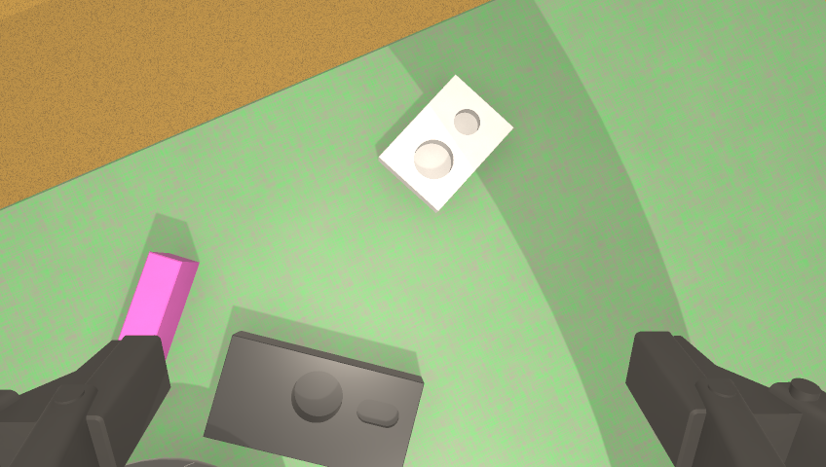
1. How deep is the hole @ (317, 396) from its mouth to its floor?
1.8 cm
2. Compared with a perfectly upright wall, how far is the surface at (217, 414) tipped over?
90 degrees
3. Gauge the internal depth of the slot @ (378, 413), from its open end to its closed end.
0.5 cm
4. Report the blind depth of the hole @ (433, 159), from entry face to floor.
1.3 cm
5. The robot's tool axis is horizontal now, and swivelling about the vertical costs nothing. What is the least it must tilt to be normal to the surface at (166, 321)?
1 degree
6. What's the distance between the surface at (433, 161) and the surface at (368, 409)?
19.6 cm
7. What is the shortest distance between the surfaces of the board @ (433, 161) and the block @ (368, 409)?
12.7 cm
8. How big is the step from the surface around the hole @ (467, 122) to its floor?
1.0 cm
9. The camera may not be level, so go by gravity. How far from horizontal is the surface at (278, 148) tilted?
0 degrees
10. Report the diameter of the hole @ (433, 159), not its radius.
3.1 cm
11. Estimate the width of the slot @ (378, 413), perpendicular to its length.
1.7 cm
